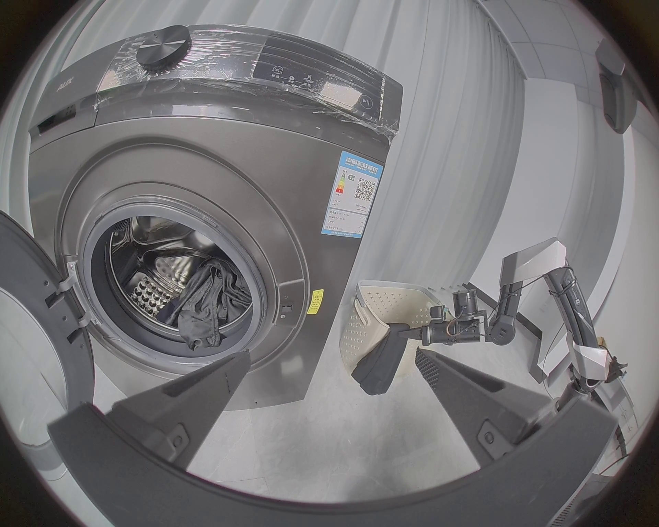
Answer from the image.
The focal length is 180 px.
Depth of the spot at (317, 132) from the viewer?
17.2 centimeters
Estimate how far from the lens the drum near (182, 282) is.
48.6 centimeters
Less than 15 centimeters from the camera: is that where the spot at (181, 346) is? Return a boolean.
false
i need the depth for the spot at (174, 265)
45.4 centimeters
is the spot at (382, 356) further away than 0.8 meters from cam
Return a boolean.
false
